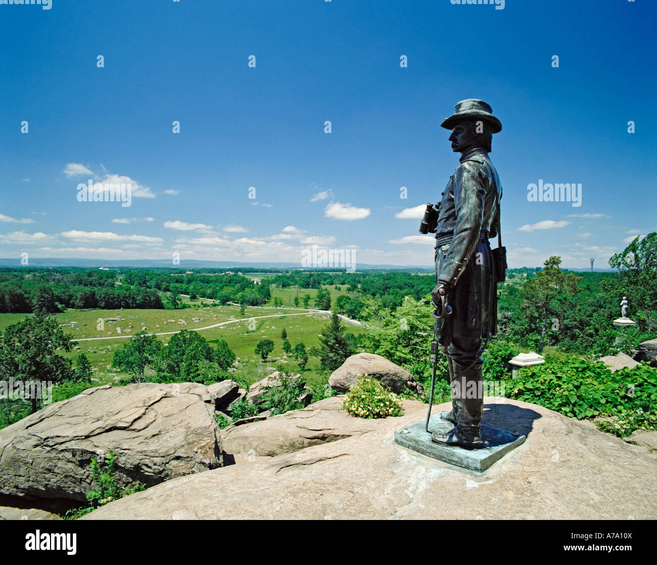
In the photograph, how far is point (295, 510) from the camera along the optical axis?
366 centimetres

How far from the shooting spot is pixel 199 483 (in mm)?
4617

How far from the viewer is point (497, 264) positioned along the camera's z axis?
499 cm

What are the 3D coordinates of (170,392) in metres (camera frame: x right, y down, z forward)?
(-3.71, 2.58, 7.83)

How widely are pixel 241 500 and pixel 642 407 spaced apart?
25.9ft

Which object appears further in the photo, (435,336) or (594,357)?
(594,357)

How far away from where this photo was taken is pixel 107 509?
14.3 ft

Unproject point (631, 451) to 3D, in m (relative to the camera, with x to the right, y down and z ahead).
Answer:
(4.35, 2.42, 4.79)

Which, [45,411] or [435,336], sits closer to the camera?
[435,336]

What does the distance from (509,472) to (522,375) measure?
521cm

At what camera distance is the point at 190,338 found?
195 ft

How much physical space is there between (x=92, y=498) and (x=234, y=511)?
3893 mm

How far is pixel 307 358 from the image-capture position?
74.9 meters

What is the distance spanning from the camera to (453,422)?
5406 millimetres

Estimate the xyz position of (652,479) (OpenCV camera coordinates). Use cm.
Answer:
(381, 232, 392)

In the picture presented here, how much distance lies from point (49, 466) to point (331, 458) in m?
5.31

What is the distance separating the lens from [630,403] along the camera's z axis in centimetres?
692

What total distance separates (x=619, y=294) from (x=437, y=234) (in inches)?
1805

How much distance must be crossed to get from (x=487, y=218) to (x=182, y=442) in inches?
247

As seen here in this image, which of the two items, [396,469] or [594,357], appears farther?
[594,357]

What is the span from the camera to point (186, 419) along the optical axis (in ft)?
21.6
